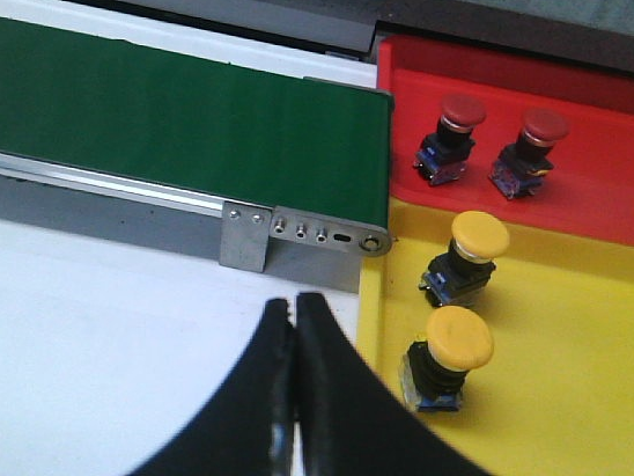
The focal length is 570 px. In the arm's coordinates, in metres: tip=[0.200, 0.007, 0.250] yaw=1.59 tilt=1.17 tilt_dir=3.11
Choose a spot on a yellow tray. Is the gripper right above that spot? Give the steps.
Yellow tray: pixel (584, 372)
Going straight down, the gripper lands: below the image
Offset right in the image ≈ 0.223 m
Offset up in the image ≈ 0.133 m
Image right, in the arm's axes = (cos(yaw), sin(yaw)) = (cos(1.59), sin(1.59)) = (-0.019, 1.000)
Image up, in the arm's axes = (-sin(yaw), cos(yaw)) = (-1.000, -0.019)
Move = offset right × image right + offset up × image up = 0.223 × (-0.019, 1.000) + 0.133 × (-1.000, -0.019) = (-0.137, 0.220) m
Goal = tip + move = (0.200, 0.007) + (-0.137, 0.220) = (0.063, 0.227) m
Length of the move = √((-0.137)² + 0.220²) = 0.259 m
Lined up (within 0.02 m)? 0.259 ≥ 0.02, so no
